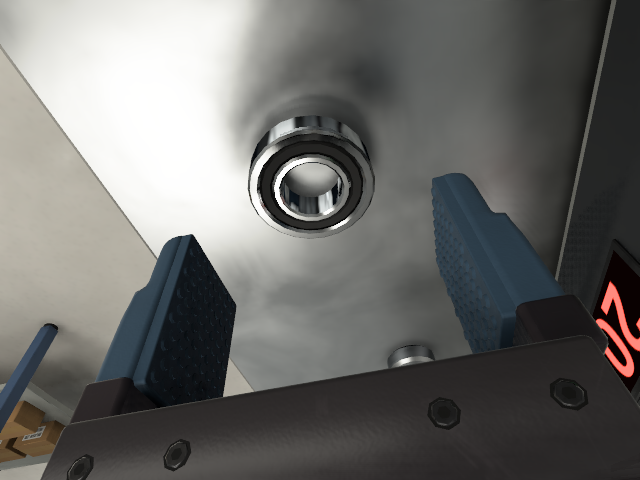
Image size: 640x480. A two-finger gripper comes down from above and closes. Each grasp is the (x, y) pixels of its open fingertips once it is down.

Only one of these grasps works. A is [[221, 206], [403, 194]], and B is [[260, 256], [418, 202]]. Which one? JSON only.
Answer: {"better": "A", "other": "slips"}

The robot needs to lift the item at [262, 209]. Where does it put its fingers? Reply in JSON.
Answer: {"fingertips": [[224, 179], [396, 170]]}

